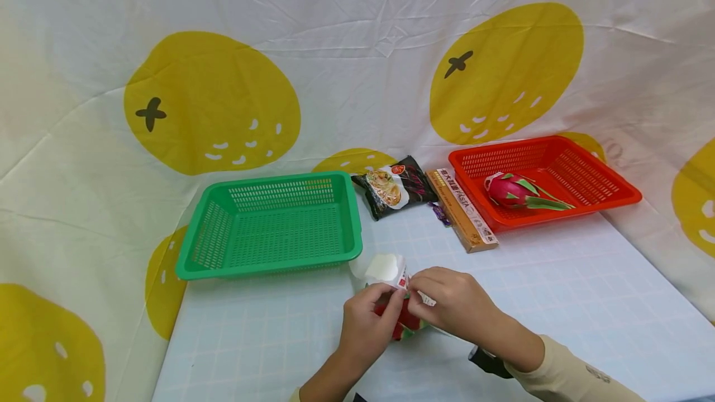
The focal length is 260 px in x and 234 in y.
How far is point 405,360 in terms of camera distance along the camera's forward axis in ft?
1.467

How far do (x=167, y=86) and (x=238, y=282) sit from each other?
440 millimetres

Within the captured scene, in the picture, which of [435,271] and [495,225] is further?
[495,225]

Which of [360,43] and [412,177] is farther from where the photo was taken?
[412,177]

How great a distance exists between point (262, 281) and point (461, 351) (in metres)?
0.411

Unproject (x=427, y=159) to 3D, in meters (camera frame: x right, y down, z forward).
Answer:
(0.195, -0.130, 0.739)

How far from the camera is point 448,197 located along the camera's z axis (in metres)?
0.675

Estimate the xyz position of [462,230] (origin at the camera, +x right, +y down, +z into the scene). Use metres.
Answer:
(0.243, 0.079, 0.604)

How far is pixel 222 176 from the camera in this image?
66.5 centimetres

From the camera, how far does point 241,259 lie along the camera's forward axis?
1.953 feet

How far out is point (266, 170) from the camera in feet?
2.258

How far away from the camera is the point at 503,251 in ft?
1.943

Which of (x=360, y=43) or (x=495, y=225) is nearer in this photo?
(x=360, y=43)

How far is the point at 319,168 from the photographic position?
0.702 m

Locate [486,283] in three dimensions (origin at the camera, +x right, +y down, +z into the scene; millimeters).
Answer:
(270, 196, 544)

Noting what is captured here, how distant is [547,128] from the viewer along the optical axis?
0.698 m

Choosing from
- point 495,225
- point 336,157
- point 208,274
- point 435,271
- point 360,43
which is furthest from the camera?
point 336,157

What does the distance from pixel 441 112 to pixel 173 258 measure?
2.277ft

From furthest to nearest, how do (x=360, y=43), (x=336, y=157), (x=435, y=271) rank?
(x=336, y=157) > (x=360, y=43) > (x=435, y=271)

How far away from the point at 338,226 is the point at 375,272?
28.6 cm

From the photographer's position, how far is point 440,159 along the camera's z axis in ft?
2.450

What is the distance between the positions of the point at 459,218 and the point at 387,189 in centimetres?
19.5

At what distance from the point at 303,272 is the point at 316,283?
0.042 metres
